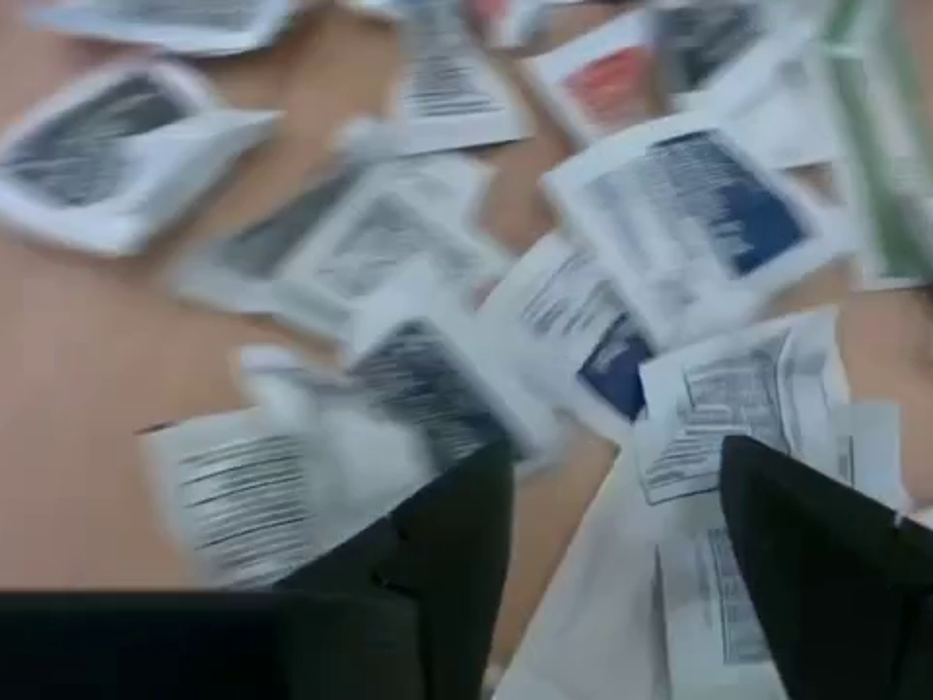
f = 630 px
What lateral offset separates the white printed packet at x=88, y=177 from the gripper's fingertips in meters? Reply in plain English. Roughly 0.108 metres to the left.
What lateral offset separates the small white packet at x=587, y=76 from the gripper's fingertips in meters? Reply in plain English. Roughly 0.003 metres to the left.
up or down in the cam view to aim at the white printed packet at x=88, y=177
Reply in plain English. The gripper should go up.
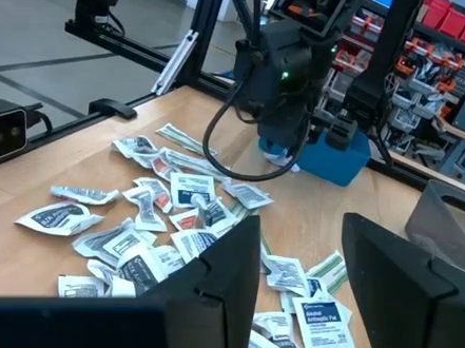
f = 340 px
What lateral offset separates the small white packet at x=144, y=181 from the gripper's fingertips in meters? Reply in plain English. Roughly 0.148 metres to the left.
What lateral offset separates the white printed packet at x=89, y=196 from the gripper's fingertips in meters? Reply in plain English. Roughly 0.180 metres to the left.
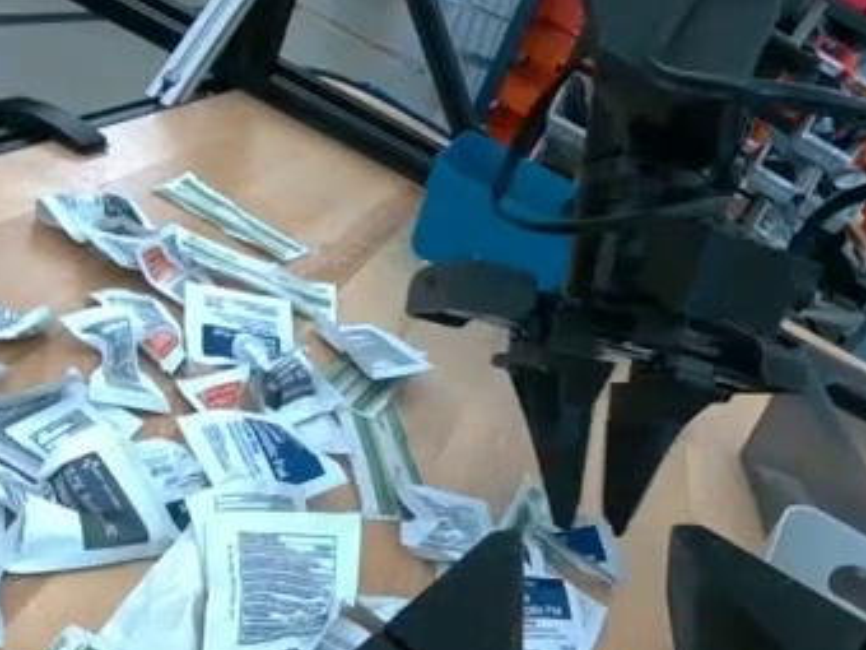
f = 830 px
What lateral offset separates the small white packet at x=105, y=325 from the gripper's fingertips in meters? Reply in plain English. Roughly 0.184 metres to the left.
